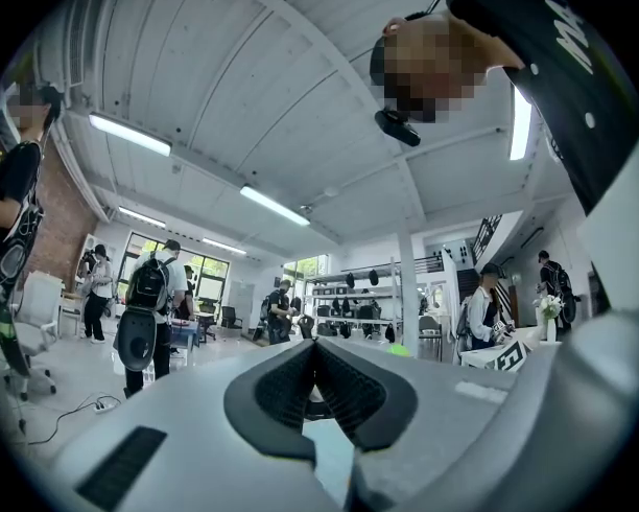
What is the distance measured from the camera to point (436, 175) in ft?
5.967

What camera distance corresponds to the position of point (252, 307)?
520.9cm

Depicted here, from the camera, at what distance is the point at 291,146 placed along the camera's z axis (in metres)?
1.658

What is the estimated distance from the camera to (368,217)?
9.921 ft

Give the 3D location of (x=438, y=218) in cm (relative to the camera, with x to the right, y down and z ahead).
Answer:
(221.3, -70.0, 252.8)

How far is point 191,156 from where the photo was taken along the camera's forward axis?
60.13 inches

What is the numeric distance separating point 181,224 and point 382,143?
472.5 centimetres

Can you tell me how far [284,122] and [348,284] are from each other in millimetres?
2540

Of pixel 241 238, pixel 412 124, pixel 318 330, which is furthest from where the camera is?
pixel 241 238

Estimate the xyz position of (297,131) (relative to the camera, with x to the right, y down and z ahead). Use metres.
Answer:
(-0.241, -1.373, 1.467)

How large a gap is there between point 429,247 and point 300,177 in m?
8.611

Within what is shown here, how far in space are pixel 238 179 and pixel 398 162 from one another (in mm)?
2144

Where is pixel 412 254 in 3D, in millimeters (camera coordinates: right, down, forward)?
(1764, -34, 2741)

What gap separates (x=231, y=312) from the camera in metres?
4.361

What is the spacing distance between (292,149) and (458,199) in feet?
9.181

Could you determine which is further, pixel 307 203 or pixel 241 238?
pixel 241 238

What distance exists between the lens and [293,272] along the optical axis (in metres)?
6.327

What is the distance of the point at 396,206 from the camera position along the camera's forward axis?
260.1cm

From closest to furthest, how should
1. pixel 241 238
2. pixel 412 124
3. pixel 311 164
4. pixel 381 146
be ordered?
pixel 412 124 → pixel 381 146 → pixel 311 164 → pixel 241 238

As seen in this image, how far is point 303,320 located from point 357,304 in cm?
170.0

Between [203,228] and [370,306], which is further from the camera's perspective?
[203,228]

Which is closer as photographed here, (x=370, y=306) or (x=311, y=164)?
(x=311, y=164)

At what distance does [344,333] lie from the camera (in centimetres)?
248.3
